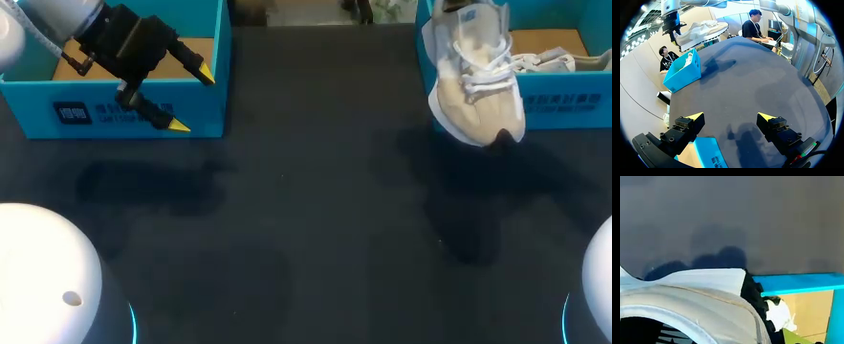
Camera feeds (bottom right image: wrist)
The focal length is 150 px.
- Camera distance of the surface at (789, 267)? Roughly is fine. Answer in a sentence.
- The photo places the surface at (789, 267) at a depth of 390 millimetres.
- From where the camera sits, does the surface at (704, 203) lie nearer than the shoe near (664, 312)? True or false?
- false
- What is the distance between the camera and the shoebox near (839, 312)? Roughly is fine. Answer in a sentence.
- From the viewpoint of this photo, the shoebox near (839, 312) is 352 millimetres away.
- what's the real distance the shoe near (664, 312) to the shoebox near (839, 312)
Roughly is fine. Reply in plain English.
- Straight-line distance, the shoe near (664, 312) to the shoebox near (839, 312): 469 millimetres.
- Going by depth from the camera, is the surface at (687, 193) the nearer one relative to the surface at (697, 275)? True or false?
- false
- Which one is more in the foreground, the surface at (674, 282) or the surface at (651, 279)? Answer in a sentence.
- Between the surface at (674, 282) and the surface at (651, 279), the one more in the foreground is the surface at (674, 282).
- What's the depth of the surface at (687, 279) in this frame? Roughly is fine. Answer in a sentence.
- From the viewpoint of this photo, the surface at (687, 279) is 122 millimetres away.
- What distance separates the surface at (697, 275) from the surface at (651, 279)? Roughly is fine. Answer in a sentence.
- Between the surface at (697, 275) and the surface at (651, 279), the distance is 338 millimetres.
